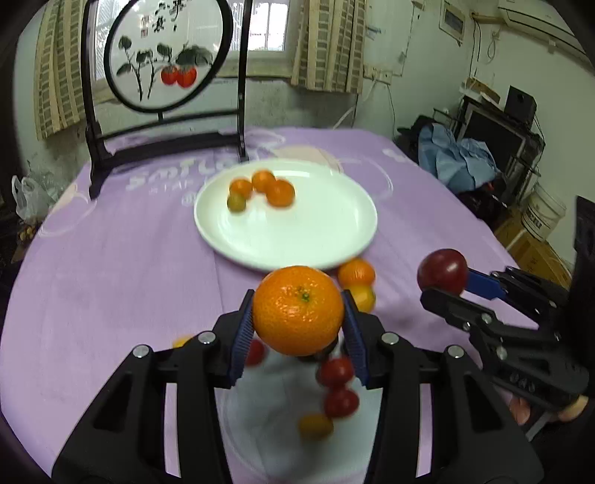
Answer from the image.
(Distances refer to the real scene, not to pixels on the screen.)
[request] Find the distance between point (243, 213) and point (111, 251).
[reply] about 20.9 cm
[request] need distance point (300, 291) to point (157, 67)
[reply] about 47.5 cm
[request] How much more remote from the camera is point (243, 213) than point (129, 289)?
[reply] about 11.5 cm
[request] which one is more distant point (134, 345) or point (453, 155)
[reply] point (453, 155)
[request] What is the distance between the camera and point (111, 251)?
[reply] about 24.3 cm
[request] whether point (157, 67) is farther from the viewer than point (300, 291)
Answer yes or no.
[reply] yes
